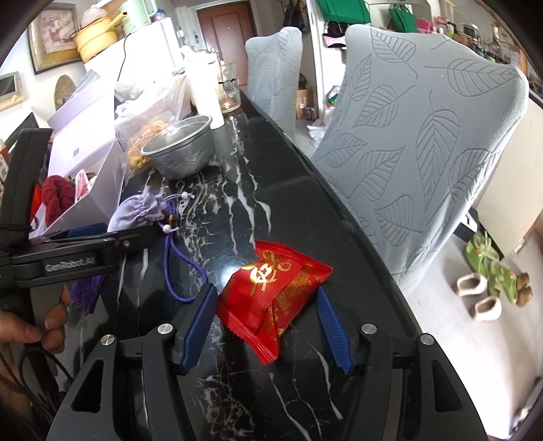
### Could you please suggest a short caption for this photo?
Gripper over a black marbled countertop

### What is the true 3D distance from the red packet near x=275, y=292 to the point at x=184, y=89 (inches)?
The vector from the red packet near x=275, y=292 to the point at x=184, y=89 has a length of 16.7 inches.

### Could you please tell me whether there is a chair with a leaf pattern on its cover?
Yes, there is a chair with a leaf-patterned cover.

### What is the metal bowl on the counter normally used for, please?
Holding or mixing food

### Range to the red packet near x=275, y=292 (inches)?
The distance from the camera to the red packet near x=275, y=292 comes out to 4.0 inches.

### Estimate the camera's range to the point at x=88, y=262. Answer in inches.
The z-distance from the camera to the point at x=88, y=262 is 3.7 inches.

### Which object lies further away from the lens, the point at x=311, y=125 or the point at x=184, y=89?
Between the point at x=311, y=125 and the point at x=184, y=89, the greater distance from the camera belongs to the point at x=311, y=125.

